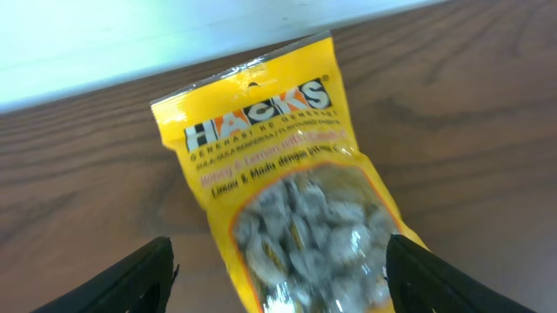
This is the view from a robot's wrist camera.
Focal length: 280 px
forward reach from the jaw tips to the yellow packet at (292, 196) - 4.9 centimetres
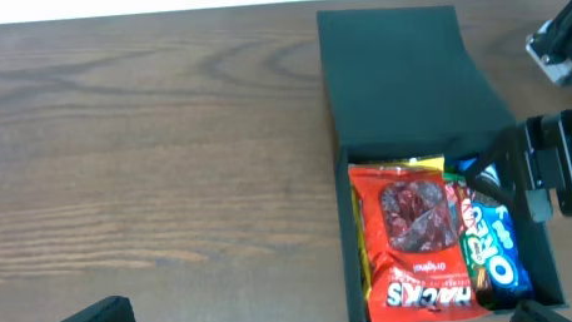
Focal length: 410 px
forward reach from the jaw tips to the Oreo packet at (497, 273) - 26.6 centimetres
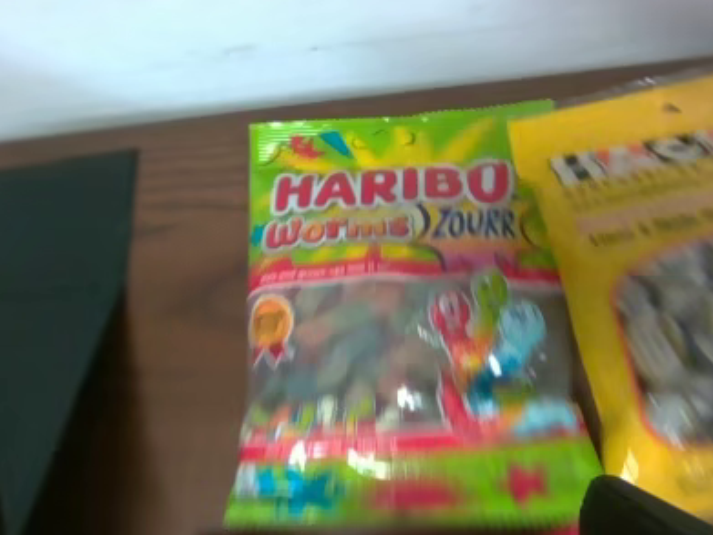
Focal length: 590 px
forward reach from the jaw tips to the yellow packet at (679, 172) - 15.5 centimetres
